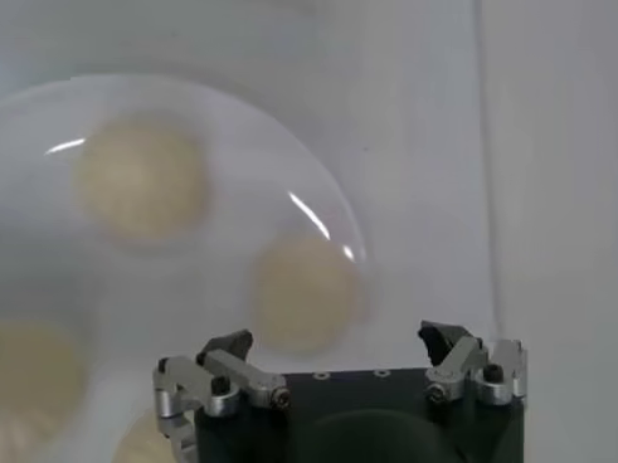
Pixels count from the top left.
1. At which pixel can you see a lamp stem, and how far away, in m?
I can't tell, because I don't see any lamp stem.
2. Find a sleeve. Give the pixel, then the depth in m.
No sleeve in view, so I can't say.
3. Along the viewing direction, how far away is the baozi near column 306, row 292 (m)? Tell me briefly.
Somewhere near 0.336 m.
